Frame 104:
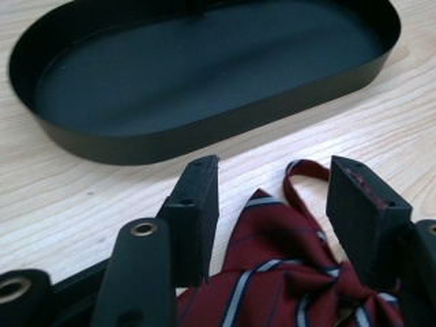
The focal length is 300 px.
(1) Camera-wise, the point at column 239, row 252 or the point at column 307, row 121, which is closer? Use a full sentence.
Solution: Between the point at column 239, row 252 and the point at column 307, row 121, the one closer to the camera is the point at column 239, row 252.
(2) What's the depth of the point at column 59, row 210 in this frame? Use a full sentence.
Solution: The point at column 59, row 210 appears at a camera distance of 17.6 centimetres.
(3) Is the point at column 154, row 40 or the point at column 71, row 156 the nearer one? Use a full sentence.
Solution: From the camera's viewpoint, the closer of the point at column 154, row 40 and the point at column 71, row 156 is the point at column 71, row 156.
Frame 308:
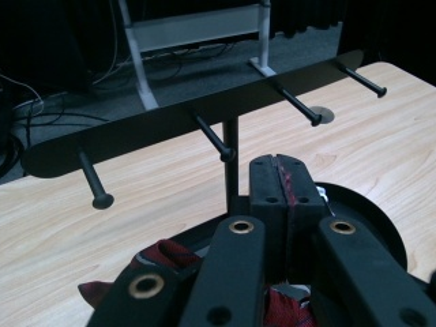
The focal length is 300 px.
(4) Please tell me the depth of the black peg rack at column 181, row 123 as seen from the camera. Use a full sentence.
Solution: The camera's distance to the black peg rack at column 181, row 123 comes out to 18.2 centimetres.
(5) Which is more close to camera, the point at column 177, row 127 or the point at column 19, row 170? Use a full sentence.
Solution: Comparing how far the point at column 177, row 127 and the point at column 19, row 170 are from the camera, the nearer is the point at column 177, row 127.
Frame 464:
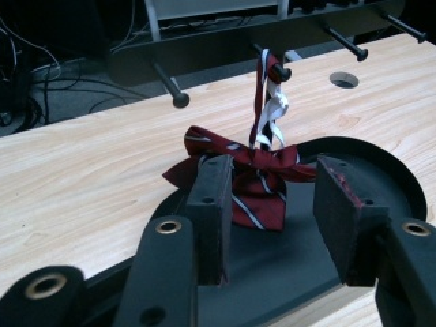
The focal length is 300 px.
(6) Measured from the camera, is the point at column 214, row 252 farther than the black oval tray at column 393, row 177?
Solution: Nope.
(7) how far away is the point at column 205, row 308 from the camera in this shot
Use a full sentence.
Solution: The picture puts the point at column 205, row 308 at a depth of 26.2 centimetres.
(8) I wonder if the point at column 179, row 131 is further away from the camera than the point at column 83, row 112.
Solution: Nope.
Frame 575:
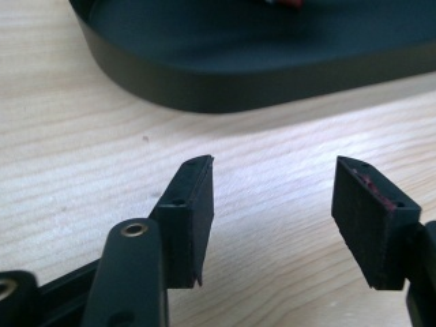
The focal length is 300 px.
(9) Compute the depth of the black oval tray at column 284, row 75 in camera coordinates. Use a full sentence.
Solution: The black oval tray at column 284, row 75 sits 14.0 centimetres from the camera.
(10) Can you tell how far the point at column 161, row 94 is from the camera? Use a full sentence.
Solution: From where the picture was taken, the point at column 161, row 94 is about 15.0 centimetres away.
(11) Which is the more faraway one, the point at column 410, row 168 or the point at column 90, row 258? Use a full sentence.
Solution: For the point at column 410, row 168 versus the point at column 90, row 258, the deeper object is the point at column 410, row 168.
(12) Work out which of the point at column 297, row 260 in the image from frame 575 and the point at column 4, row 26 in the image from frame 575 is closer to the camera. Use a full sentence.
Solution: Of the point at column 297, row 260 in the image from frame 575 and the point at column 4, row 26 in the image from frame 575, the shallower in depth is the point at column 297, row 260 in the image from frame 575.
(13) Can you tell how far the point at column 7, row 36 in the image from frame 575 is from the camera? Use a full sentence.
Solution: The point at column 7, row 36 in the image from frame 575 lies at roughly 18.1 centimetres from the camera.
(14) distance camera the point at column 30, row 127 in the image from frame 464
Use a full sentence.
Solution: The z-distance from the camera to the point at column 30, row 127 in the image from frame 464 is 142.5 centimetres.
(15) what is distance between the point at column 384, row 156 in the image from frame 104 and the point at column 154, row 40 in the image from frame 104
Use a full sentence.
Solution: The straight-line distance between the point at column 384, row 156 in the image from frame 104 and the point at column 154, row 40 in the image from frame 104 is 20.6 centimetres.
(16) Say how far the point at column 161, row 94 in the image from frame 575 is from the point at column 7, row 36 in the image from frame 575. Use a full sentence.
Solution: Measured point to point, the point at column 161, row 94 in the image from frame 575 and the point at column 7, row 36 in the image from frame 575 are 10.5 centimetres apart.
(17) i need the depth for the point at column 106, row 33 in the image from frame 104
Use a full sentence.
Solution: The z-distance from the camera to the point at column 106, row 33 in the image from frame 104 is 25.9 centimetres.
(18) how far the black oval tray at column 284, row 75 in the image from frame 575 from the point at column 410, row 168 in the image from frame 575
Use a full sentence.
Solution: The point at column 410, row 168 in the image from frame 575 lies at a distance from the black oval tray at column 284, row 75 in the image from frame 575 of about 8.1 centimetres.
